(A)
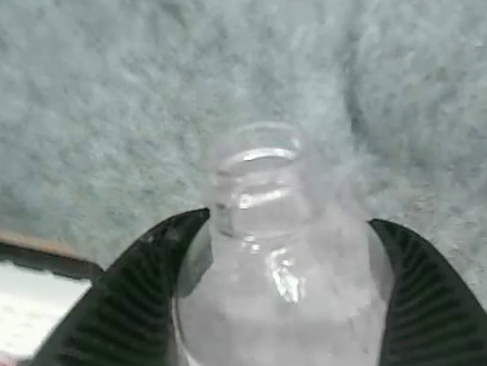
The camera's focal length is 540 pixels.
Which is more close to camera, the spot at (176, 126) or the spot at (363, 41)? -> the spot at (363, 41)
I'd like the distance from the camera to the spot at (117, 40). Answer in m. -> about 0.156 metres
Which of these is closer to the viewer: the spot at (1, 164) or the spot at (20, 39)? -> the spot at (20, 39)
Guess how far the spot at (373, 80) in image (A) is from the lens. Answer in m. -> about 0.145 metres
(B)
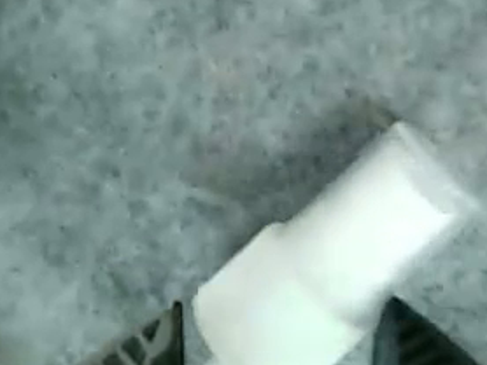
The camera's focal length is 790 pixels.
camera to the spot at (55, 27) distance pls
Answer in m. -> about 0.117 metres
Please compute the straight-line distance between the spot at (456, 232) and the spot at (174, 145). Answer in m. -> about 0.045 metres
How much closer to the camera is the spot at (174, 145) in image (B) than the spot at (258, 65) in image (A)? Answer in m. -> 0.029 metres
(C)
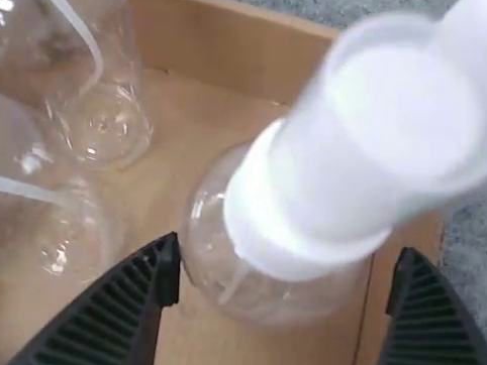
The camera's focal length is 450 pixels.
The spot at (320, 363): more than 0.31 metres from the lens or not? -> nope
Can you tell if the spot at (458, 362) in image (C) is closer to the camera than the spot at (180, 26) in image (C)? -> yep
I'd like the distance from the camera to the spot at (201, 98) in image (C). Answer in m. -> about 0.212 metres
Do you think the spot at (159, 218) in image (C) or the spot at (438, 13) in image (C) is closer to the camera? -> the spot at (159, 218) in image (C)
